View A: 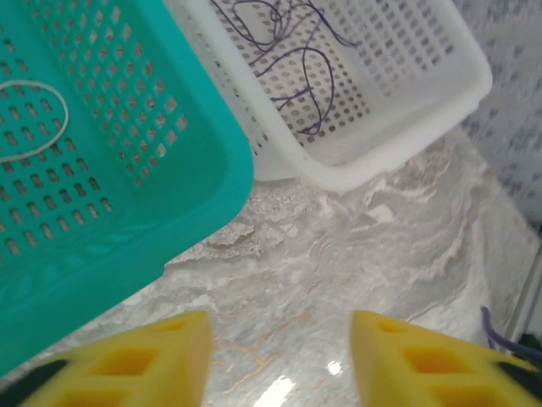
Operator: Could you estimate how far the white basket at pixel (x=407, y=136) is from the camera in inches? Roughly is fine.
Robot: About 8 in
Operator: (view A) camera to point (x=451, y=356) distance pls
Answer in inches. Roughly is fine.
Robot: About 3 in
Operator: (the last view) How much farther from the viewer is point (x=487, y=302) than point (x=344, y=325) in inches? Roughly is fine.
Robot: About 4 in
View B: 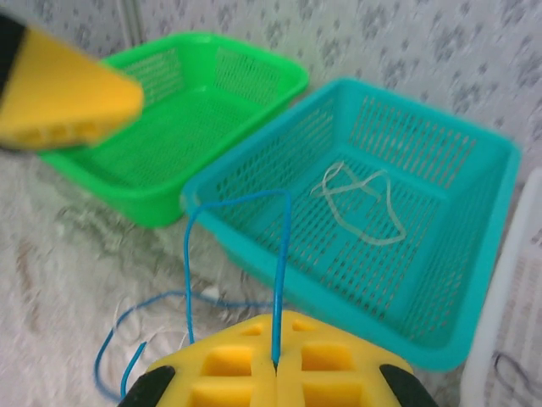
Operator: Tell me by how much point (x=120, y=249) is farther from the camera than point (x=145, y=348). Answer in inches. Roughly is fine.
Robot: About 3 in
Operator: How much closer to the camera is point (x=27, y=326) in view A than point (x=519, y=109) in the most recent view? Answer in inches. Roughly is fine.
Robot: 15 in
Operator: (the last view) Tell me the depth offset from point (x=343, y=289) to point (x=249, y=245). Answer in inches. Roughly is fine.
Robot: About -4 in
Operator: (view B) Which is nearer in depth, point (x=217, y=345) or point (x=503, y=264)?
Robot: Point (x=217, y=345)
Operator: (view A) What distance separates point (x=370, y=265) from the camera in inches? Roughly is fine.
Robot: About 12 in
